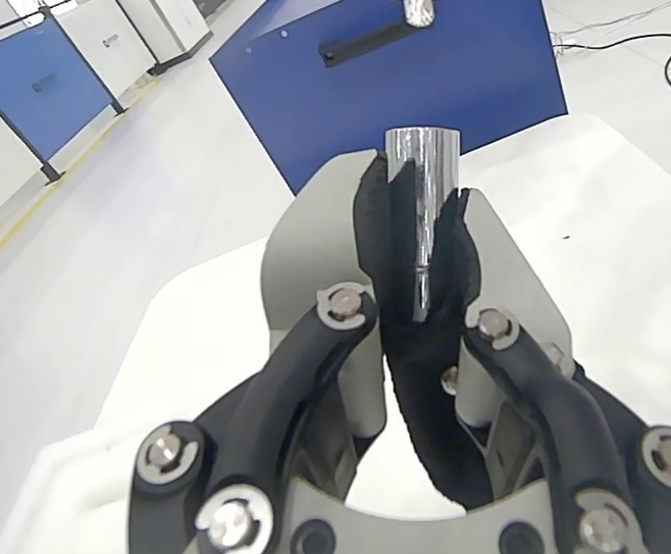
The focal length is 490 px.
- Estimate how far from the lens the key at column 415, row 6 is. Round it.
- 12 cm.
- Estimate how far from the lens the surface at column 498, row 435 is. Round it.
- 9 cm.
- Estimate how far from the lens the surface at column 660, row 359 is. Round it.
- 29 cm.
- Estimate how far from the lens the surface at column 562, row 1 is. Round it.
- 244 cm.
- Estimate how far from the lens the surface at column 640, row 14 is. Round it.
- 191 cm.
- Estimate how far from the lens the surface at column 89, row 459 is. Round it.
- 44 cm.
